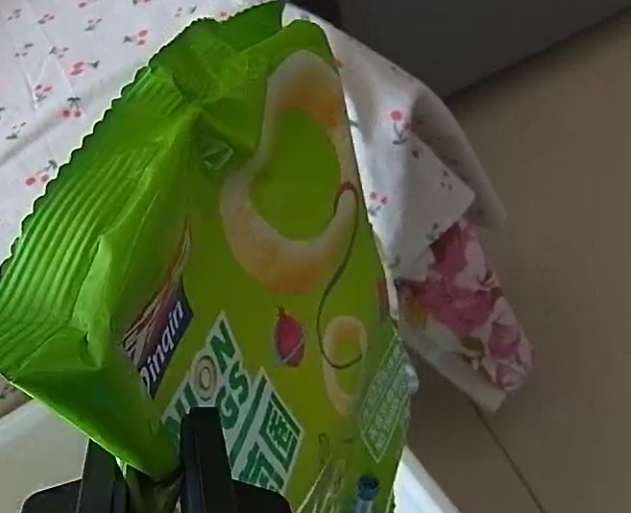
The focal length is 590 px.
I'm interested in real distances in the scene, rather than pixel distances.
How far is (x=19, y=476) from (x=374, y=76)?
0.26m

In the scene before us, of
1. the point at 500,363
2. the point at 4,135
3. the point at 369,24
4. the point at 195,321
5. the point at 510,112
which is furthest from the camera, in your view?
the point at 510,112

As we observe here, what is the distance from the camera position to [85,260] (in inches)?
3.78

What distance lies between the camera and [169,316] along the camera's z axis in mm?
108

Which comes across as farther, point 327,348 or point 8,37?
point 8,37

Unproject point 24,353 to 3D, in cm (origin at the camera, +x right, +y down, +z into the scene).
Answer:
(-4.1, 1.4, 8.9)

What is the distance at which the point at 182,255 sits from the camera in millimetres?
111

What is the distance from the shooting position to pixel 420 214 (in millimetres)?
354

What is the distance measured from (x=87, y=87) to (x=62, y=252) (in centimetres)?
25.7

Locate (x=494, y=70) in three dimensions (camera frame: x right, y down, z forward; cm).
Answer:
(19.8, -19.3, 68.8)

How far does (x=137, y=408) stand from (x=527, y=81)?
0.72 metres

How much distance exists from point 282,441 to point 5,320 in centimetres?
6.6

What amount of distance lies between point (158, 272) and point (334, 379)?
0.213 feet

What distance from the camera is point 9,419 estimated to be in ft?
0.91

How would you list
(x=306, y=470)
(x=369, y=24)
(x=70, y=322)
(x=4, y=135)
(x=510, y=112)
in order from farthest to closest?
(x=510, y=112), (x=369, y=24), (x=4, y=135), (x=306, y=470), (x=70, y=322)

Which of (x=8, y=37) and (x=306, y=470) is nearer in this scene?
(x=306, y=470)

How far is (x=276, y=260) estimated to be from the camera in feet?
0.45

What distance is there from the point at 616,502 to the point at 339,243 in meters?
0.43

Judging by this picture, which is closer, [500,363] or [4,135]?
[4,135]

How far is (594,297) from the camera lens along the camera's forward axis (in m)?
0.56

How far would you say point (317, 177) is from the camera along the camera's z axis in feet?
0.49

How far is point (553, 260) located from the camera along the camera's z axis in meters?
0.59

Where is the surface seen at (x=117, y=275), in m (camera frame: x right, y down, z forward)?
(-0.029, 0.003, 0.095)
